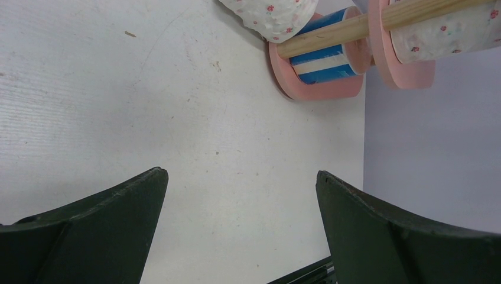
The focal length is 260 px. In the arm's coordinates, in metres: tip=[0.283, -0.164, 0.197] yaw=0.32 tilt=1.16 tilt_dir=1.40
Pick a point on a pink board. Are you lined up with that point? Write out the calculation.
Pink board: pixel (404, 76)
Going straight down, the gripper lands at: (119, 167)
Gap right in the image: about 0.336 m
Gap up in the image: about 0.138 m
Image right, in the arm's axes = (cos(yaw), sin(yaw)) = (cos(0.32), sin(0.32)) = (0.949, 0.315)
Image up, in the arm's axes = (-sin(yaw), cos(yaw)) = (-0.315, 0.949)
Move = gap right * image right + gap up * image up = 0.336 * (0.949, 0.315) + 0.138 * (-0.315, 0.949) = (0.275, 0.237) m
Target = tip + move = (0.283, -0.164) + (0.275, 0.237) = (0.558, 0.073) m
Distance to move = sqrt(0.275^2 + 0.237^2) = 0.363 m
Lined up (within 0.02 m)? 0.363 >= 0.02, so no
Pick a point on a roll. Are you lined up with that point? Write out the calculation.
Roll: pixel (463, 32)
Going straight down, the gripper lands at: (119, 167)
Gap right in the image: about 0.278 m
Gap up in the image: about 0.161 m
Image right, in the arm's axes = (cos(yaw), sin(yaw)) = (cos(0.32), sin(0.32)) = (0.949, 0.315)
Image up, in the arm's axes = (-sin(yaw), cos(yaw)) = (-0.315, 0.949)
Move = gap right * image right + gap up * image up = 0.278 * (0.949, 0.315) + 0.161 * (-0.315, 0.949) = (0.213, 0.240) m
Target = tip + move = (0.283, -0.164) + (0.213, 0.240) = (0.496, 0.076) m
Distance to move = sqrt(0.213^2 + 0.240^2) = 0.321 m
Lined up (within 0.02 m)? 0.321 >= 0.02, so no
